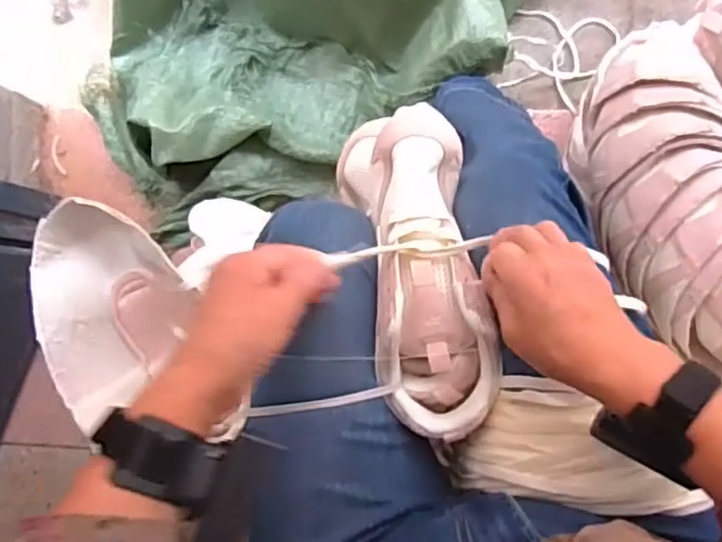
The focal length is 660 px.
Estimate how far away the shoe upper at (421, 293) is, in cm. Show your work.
Endpoints: (398, 109), (460, 440)
Real size ≈ 26.6 cm
Size in pixels = √((460 − 398)² + (440 − 109)²) = 337 px
Depth = focal length × real size ÷ size in pixels = 660 × 26.6 ÷ 337 = 52.1 cm
